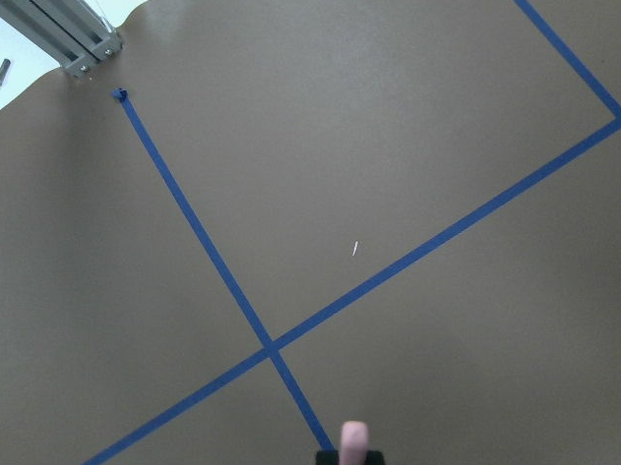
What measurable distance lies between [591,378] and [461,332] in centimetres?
11.2

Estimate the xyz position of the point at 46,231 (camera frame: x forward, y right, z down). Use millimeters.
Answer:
(496, -288, -1)

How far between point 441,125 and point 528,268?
15.8 centimetres

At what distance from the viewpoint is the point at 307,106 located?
47.1 cm

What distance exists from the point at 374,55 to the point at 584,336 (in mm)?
331

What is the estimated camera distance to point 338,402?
41.8 centimetres

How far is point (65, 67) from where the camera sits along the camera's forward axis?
0.495 meters

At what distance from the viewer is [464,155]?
43.7cm

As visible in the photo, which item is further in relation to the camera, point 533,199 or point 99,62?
point 99,62

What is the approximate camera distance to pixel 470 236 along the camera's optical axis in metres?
0.423

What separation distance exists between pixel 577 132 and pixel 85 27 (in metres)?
0.497

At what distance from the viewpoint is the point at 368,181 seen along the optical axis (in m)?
0.448

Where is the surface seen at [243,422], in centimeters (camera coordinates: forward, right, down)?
(42.8, -6.3, 17.9)

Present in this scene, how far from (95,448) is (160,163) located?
0.294 metres

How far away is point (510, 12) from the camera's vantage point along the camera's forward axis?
45.3 centimetres

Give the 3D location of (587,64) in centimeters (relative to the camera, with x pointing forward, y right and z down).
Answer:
(43.2, 26.4, -16.1)

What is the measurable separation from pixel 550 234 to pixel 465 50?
0.653 ft

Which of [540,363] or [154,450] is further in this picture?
[154,450]

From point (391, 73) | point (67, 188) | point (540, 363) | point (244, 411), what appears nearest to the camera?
point (540, 363)

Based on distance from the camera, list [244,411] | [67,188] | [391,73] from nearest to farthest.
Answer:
[244,411] → [391,73] → [67,188]

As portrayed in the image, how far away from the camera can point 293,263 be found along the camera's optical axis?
44.6 centimetres

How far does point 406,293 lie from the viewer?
0.424 metres

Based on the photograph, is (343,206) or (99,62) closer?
(343,206)
